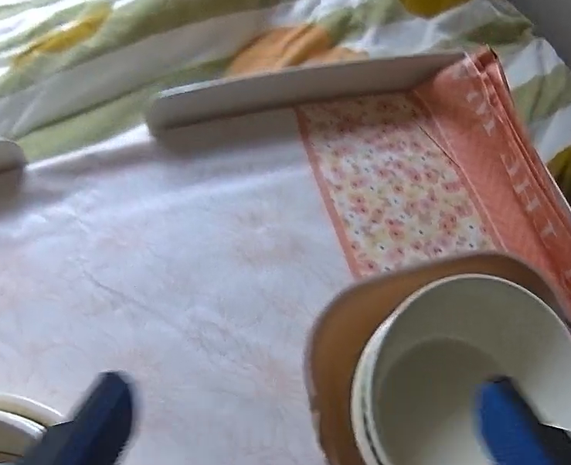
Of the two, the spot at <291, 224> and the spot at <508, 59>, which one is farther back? the spot at <508, 59>
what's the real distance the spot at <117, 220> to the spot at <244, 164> 10.8cm
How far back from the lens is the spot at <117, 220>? 34.3cm
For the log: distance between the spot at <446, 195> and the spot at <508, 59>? 51.3cm
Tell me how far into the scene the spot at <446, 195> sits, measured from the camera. 36.6cm
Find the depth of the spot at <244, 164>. 37.4cm
